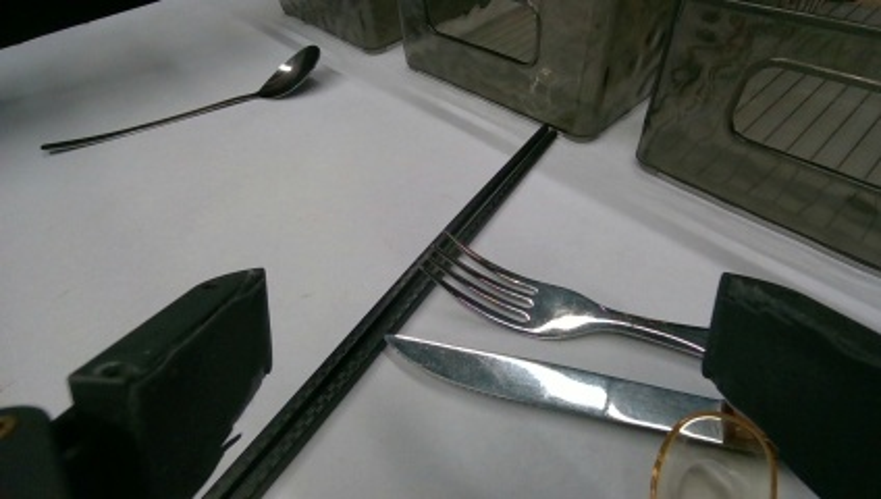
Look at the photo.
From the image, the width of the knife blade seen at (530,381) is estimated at 1.3 cm.
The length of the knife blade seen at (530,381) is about 9.0 cm.
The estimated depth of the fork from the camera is 16.8 cm.
